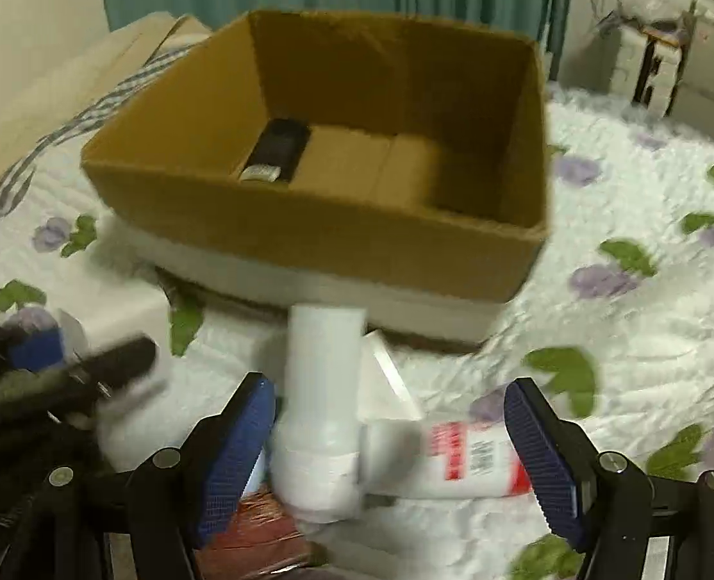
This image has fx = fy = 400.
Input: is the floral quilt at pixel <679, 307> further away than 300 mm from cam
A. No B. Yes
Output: A. No
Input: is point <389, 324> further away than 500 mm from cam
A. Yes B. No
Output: B. No
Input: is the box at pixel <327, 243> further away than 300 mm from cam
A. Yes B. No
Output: B. No
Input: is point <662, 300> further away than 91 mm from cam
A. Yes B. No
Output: A. Yes
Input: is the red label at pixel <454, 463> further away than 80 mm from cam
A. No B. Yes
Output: B. Yes
